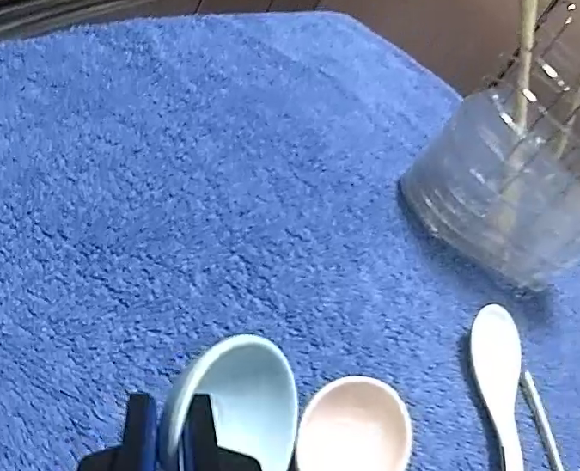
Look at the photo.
In this photo, of pixel (x=470, y=460) and pixel (x=451, y=119), the more distant one is pixel (x=451, y=119).
In this photo, of pixel (x=558, y=147) and pixel (x=285, y=327), the more distant one is pixel (x=558, y=147).
The distance separating pixel (x=451, y=119) and pixel (x=407, y=346) is roughly 148 millimetres.
From the viewpoint of this photo, pixel (x=263, y=290) is 233 millimetres away.
